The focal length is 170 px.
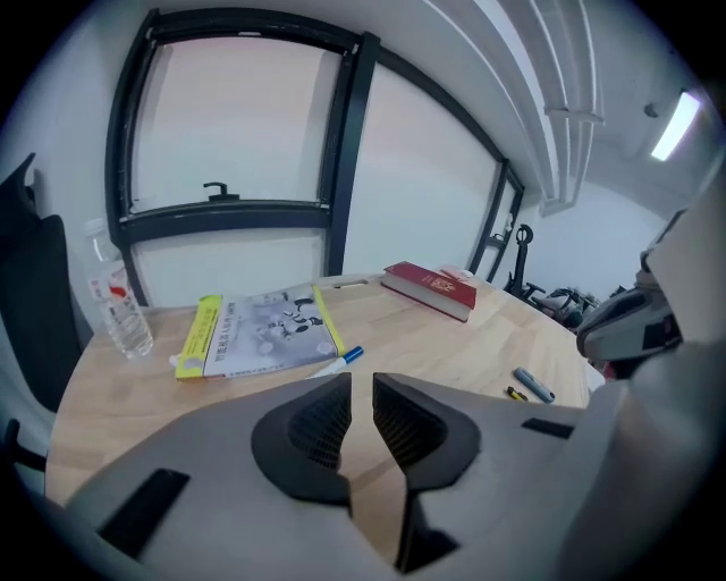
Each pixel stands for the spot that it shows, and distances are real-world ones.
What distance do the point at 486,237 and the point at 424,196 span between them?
1.118 meters

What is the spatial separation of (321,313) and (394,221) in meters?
0.820

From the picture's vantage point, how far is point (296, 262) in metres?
0.792

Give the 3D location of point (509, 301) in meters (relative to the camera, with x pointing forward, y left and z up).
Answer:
(0.600, -0.627, -0.051)

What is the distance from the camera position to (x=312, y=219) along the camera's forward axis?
0.699 metres

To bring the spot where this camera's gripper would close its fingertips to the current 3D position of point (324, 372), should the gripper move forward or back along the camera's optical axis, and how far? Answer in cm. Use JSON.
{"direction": "forward", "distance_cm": 11.6}

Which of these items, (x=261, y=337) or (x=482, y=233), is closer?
(x=261, y=337)

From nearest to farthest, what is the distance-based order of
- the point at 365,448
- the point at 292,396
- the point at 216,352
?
1. the point at 292,396
2. the point at 365,448
3. the point at 216,352

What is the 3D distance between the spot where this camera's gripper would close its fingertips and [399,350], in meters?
0.213

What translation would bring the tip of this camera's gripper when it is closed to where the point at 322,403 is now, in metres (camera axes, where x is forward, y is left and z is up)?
(-0.036, 0.028, -0.003)

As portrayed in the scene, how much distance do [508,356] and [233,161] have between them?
105.3cm

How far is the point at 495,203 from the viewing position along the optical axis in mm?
1442

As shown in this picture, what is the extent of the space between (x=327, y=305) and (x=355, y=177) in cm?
66.4

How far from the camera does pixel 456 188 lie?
44.01 inches

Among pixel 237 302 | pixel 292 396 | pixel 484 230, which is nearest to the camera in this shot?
pixel 292 396

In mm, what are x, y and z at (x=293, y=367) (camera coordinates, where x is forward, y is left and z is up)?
(231, 103, -115)

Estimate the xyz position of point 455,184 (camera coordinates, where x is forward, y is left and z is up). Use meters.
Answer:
(1.091, -0.702, 0.800)

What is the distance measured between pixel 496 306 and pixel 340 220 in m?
0.714

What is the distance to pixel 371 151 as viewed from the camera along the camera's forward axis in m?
0.702

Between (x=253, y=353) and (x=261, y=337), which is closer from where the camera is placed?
(x=253, y=353)

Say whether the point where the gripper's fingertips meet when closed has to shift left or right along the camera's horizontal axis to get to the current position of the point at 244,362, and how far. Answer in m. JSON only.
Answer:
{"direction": "left", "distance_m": 0.181}

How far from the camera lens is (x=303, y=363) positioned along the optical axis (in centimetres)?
23.7

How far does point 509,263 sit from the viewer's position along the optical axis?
2.104 metres

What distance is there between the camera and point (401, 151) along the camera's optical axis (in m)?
0.771

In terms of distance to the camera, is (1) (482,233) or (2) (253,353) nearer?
(2) (253,353)

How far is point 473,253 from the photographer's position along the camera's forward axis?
1723 mm

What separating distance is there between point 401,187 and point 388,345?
0.907 m
